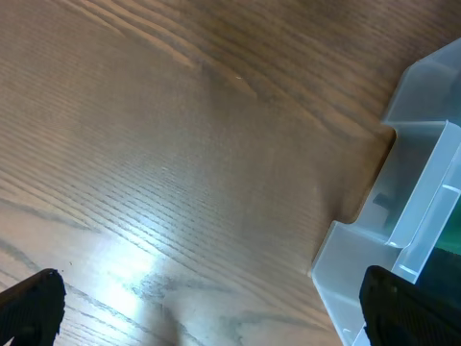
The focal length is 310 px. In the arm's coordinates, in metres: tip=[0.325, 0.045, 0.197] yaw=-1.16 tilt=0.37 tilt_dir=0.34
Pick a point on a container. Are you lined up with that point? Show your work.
Container: at (451, 96)
Where the gripper would land: (198, 190)
Offset right in the image ≈ 0.186 m
Offset up in the image ≈ 0.079 m
Image right, in the arm's axes = (cos(yaw), sin(yaw)) = (cos(-1.16), sin(-1.16)) = (0.399, -0.917)
Image up, in the arm's axes = (-sin(yaw), cos(yaw)) = (0.917, 0.399)
Move = offset right * image right + offset up * image up = 0.186 * (0.399, -0.917) + 0.079 * (0.917, 0.399) = (0.147, -0.139) m
New position = tip + move = (0.325, 0.045) + (0.147, -0.139) = (0.472, -0.094) m
Length of the move = sqrt(0.147^2 + (-0.139)^2) = 0.202 m
Lined up (within 0.02 m)? 0.202 >= 0.02, so no
